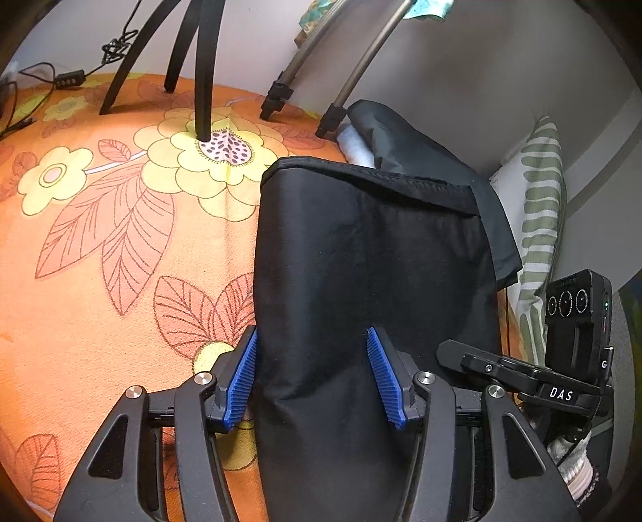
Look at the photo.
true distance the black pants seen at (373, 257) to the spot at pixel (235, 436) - 12.0 cm
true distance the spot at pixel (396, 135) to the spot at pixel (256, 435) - 29.6 cm
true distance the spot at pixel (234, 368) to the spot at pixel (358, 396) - 5.8 cm
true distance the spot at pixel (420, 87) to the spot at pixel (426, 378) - 44.7 cm
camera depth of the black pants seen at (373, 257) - 14.2 cm
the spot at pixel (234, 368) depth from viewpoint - 8.2 cm
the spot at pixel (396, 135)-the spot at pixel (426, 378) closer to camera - the spot at pixel (426, 378)
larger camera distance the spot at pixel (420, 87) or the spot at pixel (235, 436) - the spot at pixel (420, 87)
